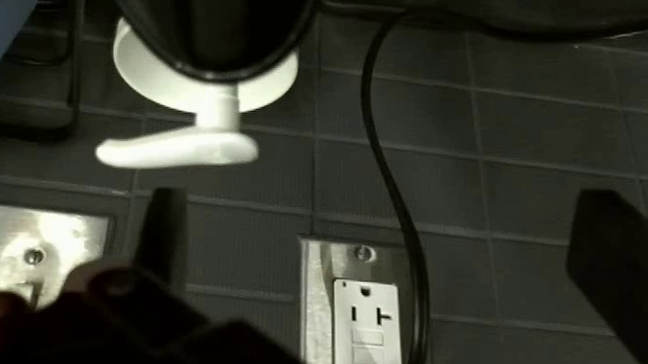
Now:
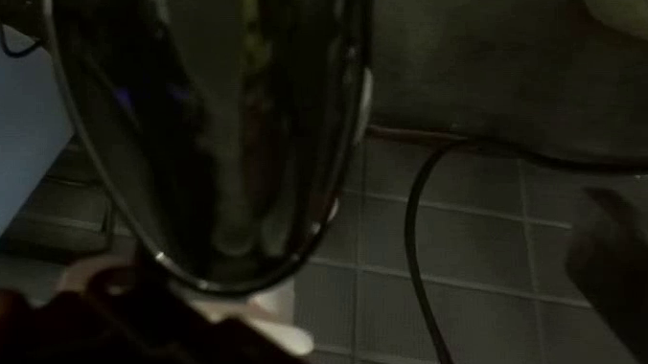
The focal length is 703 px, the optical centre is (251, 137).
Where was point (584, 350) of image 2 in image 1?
[524, 203]
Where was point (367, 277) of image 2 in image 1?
[325, 145]
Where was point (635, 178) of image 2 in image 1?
[574, 47]
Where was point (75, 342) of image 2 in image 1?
on the gripper
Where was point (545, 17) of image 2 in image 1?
out of view
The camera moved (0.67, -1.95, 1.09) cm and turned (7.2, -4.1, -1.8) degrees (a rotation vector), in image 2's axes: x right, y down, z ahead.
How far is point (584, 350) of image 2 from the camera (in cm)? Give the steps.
In image 1: (524, 203)
Lens distortion: small
Corrected for the turn = (524, 203) rotated by (-7.2, 4.1, 1.8) degrees = (586, 307)
Shift in y = 307 - 350 = -43 px
Pixels from centre = 307 - 137 = 170 px
Depth = (focal length · move down - pixels from centre · move ahead) / shift = (703 · (-1.95) - 170 · 1.09) / (-43) = (-1370.85 - 185.3) / (-43) = -1556.15 / (-43) = 36.2 cm
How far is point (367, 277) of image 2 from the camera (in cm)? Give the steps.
In image 1: (325, 145)
Lens distortion: small
Corrected for the turn = (325, 145) rotated by (-7.2, 4.1, 1.8) degrees = (376, 238)
Shift in y = 238 - 277 = -39 px
Pixels from centre = 238 - 137 = 101 px
Depth = (focal length · move down - pixels from centre · move ahead) / shift = (703 · (-1.95) - 101 · 1.09) / (-39) = (-1370.85 - 110.09) / (-39) = -1480.94 / (-39) = 38.0 cm
